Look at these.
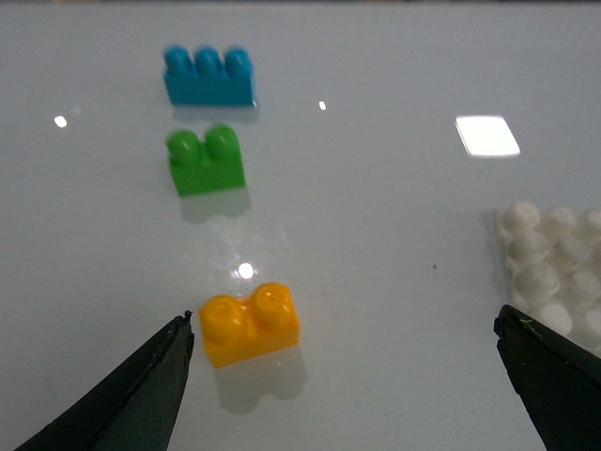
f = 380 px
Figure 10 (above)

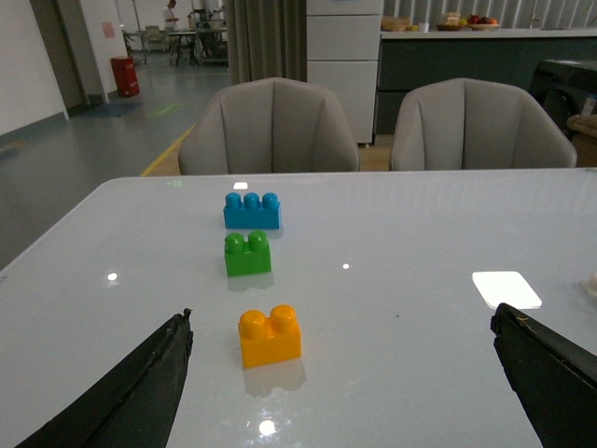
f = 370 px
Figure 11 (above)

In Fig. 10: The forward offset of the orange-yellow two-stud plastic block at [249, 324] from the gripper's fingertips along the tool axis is 9.9 cm.
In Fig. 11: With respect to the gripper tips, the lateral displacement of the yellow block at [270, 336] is 3.8 cm to the left.
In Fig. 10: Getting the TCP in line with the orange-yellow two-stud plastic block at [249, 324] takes 4.1 cm to the left and 10.1 cm down.
